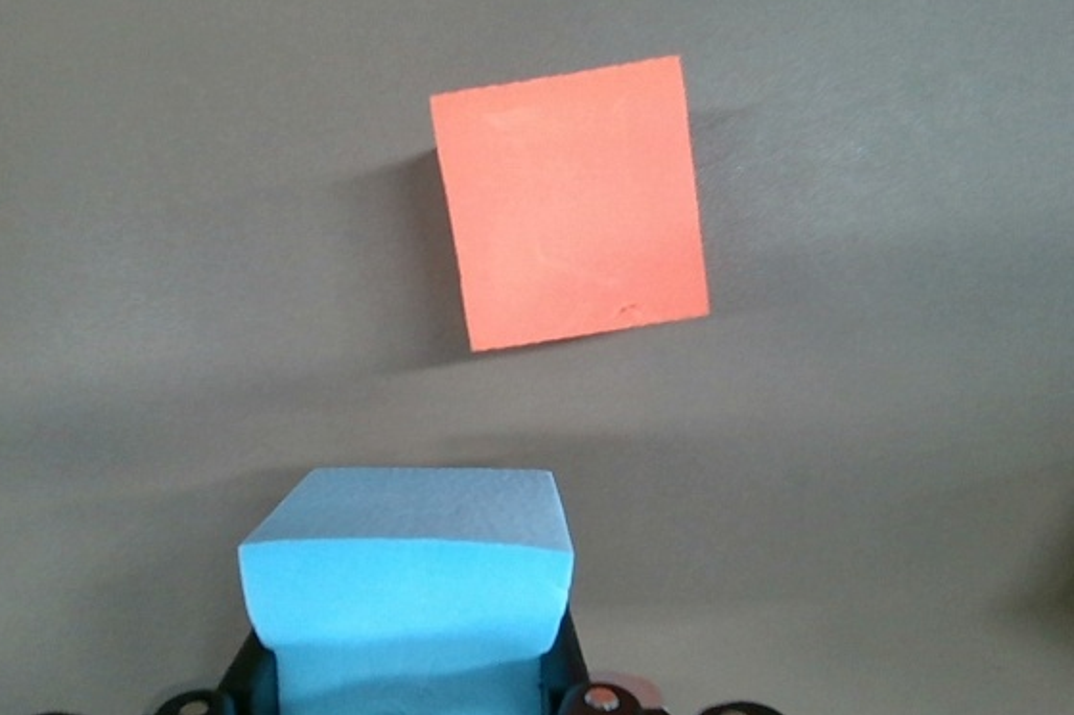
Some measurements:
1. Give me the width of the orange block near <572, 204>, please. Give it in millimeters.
About 59 millimeters, judging by the image.
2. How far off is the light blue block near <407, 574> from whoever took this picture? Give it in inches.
Somewhere near 5.3 inches.
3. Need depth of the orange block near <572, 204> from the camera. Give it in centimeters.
I'd estimate 17.7 centimeters.
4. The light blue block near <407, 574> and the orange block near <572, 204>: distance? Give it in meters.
Roughly 0.094 meters.
